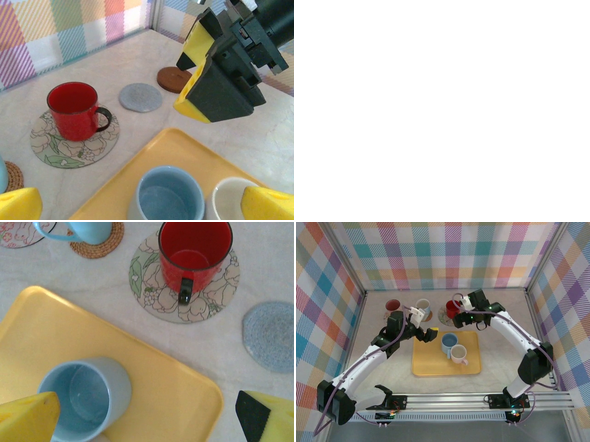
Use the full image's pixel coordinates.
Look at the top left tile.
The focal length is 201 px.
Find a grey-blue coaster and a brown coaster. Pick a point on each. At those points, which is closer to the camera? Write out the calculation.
Grey-blue coaster: pixel (140, 97), depth ≈ 50.4 cm
Brown coaster: pixel (173, 80), depth ≈ 55.9 cm
Comparison: 50.4 < 55.9
Answer: grey-blue coaster
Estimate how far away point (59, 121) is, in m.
0.351
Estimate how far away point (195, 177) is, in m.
0.373
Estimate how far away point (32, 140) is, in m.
0.394
